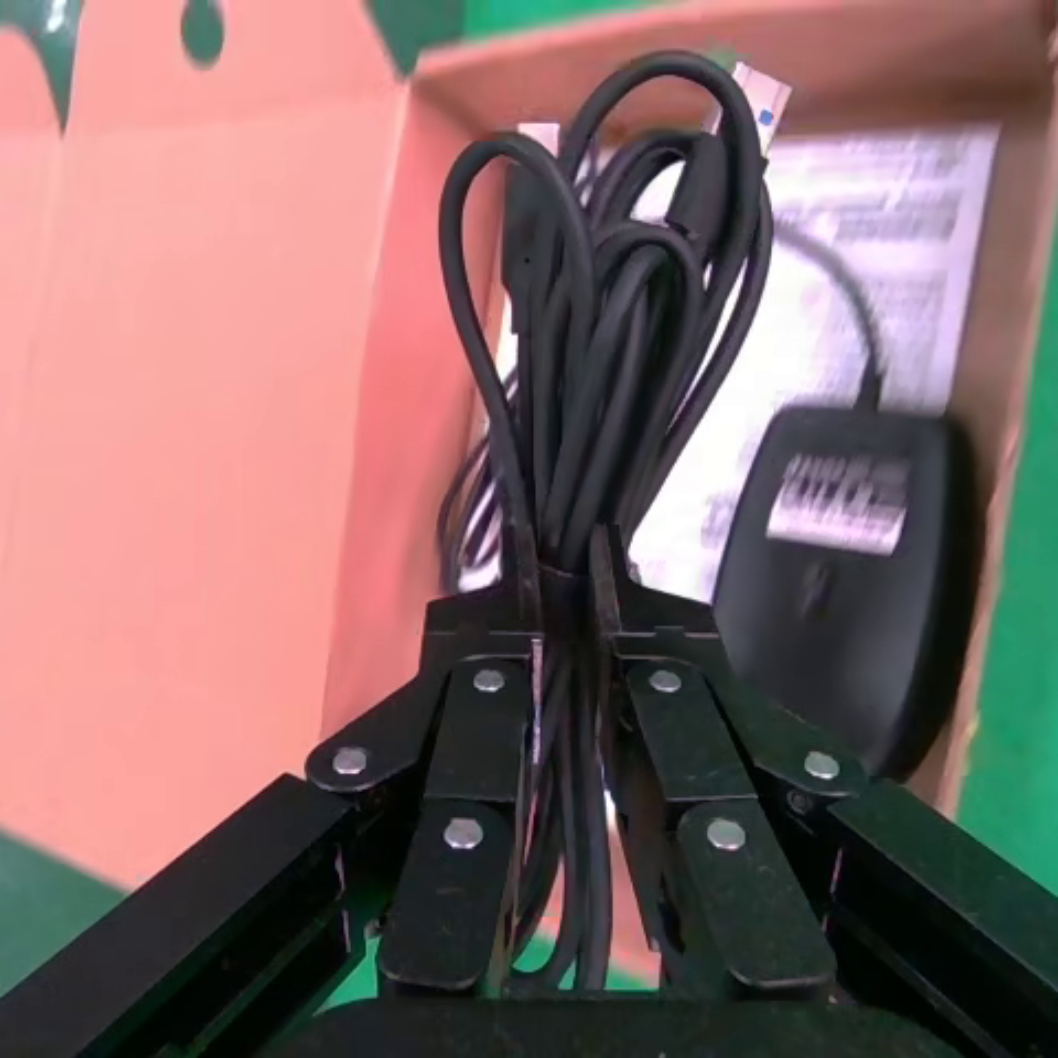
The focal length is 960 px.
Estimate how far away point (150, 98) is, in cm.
35.4
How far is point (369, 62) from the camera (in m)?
0.296
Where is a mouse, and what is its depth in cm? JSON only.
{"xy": [847, 560], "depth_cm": 22.5}
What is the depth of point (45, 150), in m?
0.392
